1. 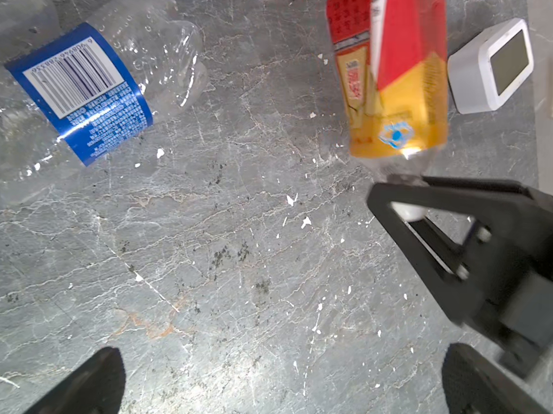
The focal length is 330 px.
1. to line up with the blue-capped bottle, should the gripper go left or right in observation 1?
Left.
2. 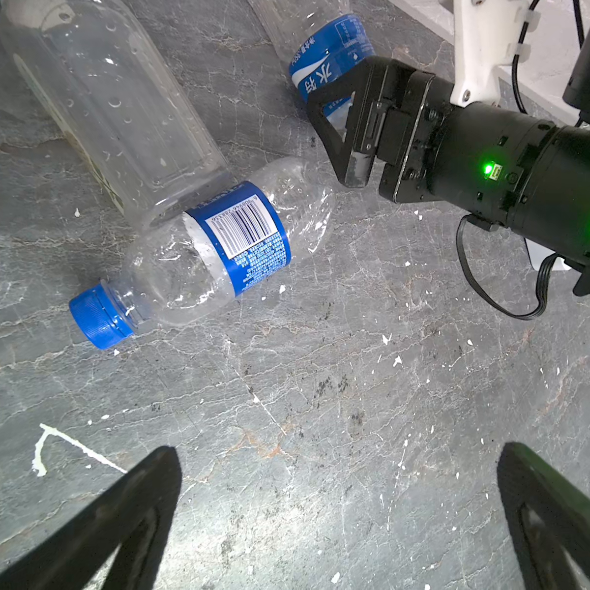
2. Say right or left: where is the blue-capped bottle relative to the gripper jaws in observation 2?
Left.
